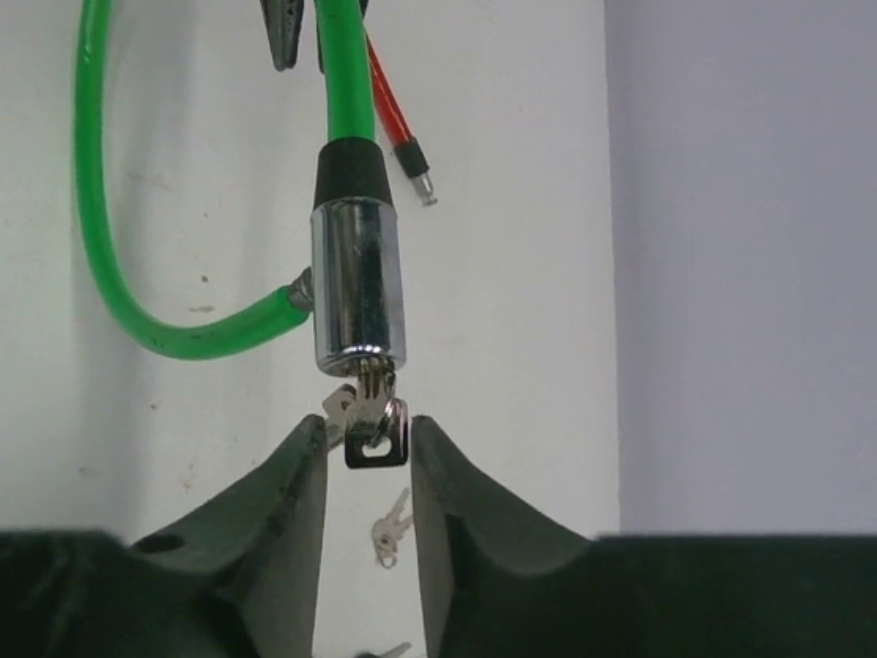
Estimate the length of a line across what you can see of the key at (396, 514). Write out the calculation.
True size ≈ 5.0 cm
Endpoints: (378, 559), (407, 488)
Apparent size = √((407 - 378)² + (559 - 488)²) = 77 px
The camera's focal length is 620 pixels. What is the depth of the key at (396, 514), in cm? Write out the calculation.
Distance from the camera = focal length · true size / apparent size = 620 · 5.0 / 77 = 40.3 cm
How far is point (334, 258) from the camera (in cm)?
14.4
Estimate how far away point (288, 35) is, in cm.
19.7
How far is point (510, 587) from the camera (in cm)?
4.4
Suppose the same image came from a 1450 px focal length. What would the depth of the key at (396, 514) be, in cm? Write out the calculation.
Distance from the camera = focal length · true size / apparent size = 1450 · 5.0 / 77 = 94.2 cm
